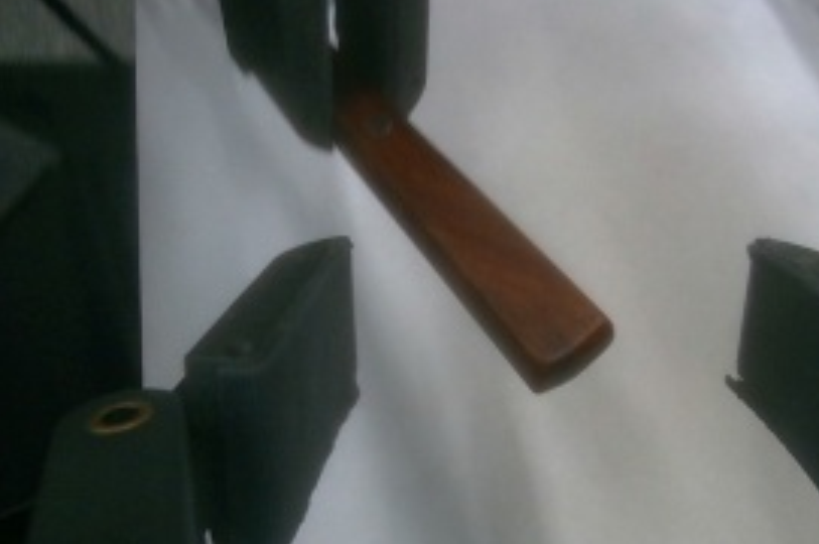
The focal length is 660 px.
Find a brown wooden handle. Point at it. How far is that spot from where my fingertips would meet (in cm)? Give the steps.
Where the fingertips would meet: pixel (540, 274), depth ≈ 11.2 cm
Brown wooden handle: pixel (539, 318), depth ≈ 10.4 cm
Forward = object depth − fingertip depth = 10.4 − 11.2 = -0.8 cm
Right of the fingertips ≈ -0.1 cm
Down from the fingertips ≈ 0.7 cm
Straight-line distance = √(forward² + right² + down²) = √((-0.8)² + (-0.1)² + 0.7²) = 1.1 cm
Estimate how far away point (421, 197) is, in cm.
11.7
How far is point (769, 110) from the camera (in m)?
0.22
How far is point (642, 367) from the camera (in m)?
0.17
